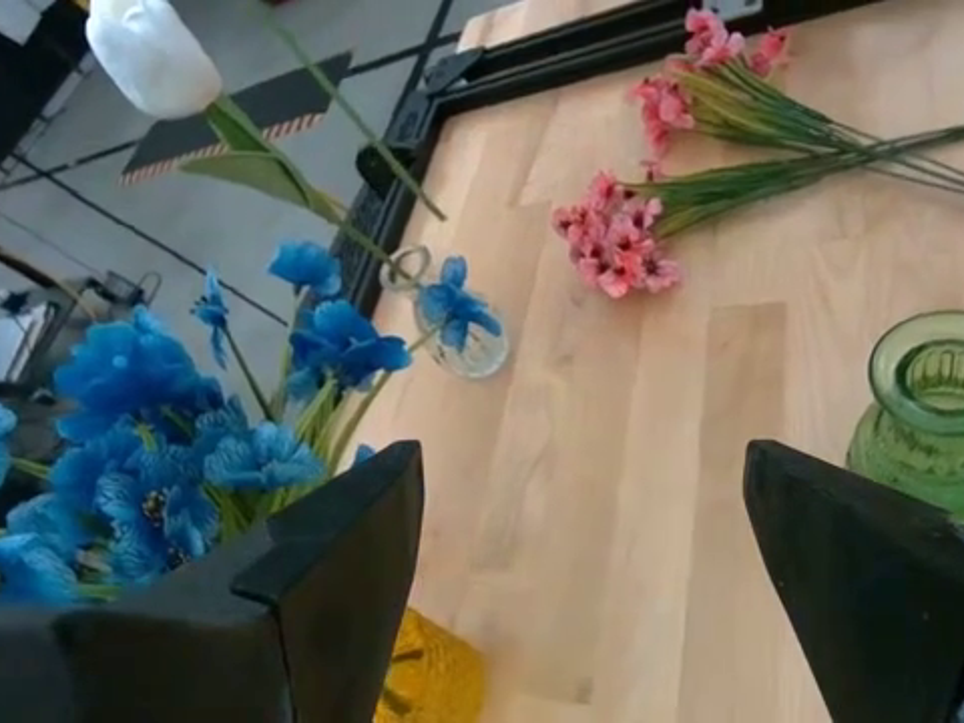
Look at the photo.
how far is the blue flower at (x=450, y=308) in front of gripper along the direction its pointing
(Unit: centimeters) Number only.
13.7
What's the approach distance from the fingertips to the yellow vase at (x=432, y=693) (centimeters)? Number only.
15.8
How far forward until the jaws are level with the green vase at (x=936, y=364) (centimeters)? Number only.
12.1
wrist camera vertical offset from the gripper's centerline to the white tulip bud at (x=151, y=57)
(Unit: centimeters) Number only. Count up as positive.
8.0
Approach-axis distance from fingertips to the white tulip bud at (x=151, y=57), please. (Unit: centimeters) Number only.
15.0
how far up or down should you move the gripper, in its own frame, to line up on the yellow vase at (x=432, y=693) (centimeters)? Number only. Count up as positive.
-21.5
